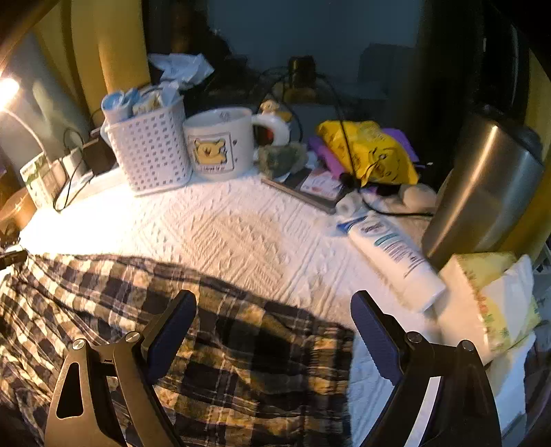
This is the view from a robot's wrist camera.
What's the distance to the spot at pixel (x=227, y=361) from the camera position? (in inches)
4.4 in.
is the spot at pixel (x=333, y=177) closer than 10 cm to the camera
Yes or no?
No.
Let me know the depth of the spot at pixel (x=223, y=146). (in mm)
241 mm.
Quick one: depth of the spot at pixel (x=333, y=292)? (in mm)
162 mm.
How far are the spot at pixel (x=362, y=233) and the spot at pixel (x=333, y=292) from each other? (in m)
0.063 m.
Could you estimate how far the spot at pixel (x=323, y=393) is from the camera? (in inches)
3.6 in.
